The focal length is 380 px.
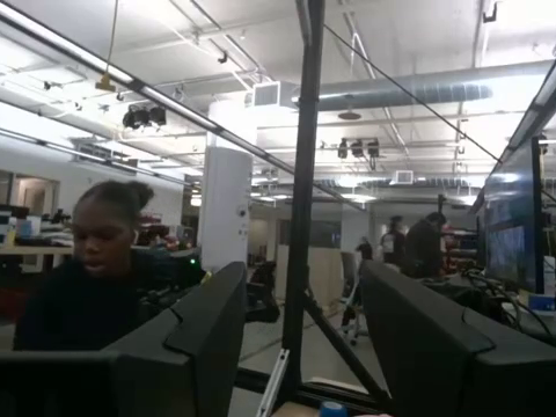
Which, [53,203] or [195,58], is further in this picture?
[53,203]

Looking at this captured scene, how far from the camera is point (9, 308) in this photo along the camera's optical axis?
2.696 meters

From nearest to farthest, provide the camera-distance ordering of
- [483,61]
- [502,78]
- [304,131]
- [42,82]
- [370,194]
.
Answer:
[304,131]
[502,78]
[483,61]
[42,82]
[370,194]

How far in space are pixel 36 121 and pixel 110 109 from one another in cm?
98.6

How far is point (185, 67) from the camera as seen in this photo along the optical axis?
350.5 centimetres

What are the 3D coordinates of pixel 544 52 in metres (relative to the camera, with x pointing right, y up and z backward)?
(2.106, 1.231, -2.993)

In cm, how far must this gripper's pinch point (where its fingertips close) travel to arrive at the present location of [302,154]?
64.9

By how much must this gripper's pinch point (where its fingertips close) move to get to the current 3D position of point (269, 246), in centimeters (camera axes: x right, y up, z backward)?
(-11.2, -41.8, -426.0)

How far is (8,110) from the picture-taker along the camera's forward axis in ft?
14.089

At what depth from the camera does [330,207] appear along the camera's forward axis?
14.742ft

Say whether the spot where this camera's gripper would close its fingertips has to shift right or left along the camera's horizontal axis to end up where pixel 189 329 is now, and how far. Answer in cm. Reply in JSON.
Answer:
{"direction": "left", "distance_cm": 2.3}

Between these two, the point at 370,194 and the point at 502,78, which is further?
the point at 370,194

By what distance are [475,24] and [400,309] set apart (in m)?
3.364

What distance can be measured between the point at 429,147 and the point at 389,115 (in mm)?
859

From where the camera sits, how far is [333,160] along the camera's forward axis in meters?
4.603

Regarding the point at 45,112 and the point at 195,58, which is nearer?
the point at 195,58

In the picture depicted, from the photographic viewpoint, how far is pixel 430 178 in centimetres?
454.3

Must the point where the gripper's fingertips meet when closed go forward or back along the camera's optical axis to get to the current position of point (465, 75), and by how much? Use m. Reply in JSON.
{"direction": "forward", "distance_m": 2.650}

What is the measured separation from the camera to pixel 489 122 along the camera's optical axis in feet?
13.033

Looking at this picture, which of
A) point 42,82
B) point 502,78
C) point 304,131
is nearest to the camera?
point 304,131

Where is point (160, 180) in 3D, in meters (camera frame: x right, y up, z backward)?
(-1.500, 0.362, -4.736)

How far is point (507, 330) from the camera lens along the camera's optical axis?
2.57 inches

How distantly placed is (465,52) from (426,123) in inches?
47.04

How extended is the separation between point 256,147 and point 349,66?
1.459 m

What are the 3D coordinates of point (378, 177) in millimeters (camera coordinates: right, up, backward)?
(1202, 370, -4548)

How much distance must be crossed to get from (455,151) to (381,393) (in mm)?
4419

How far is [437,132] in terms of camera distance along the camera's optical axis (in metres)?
4.356
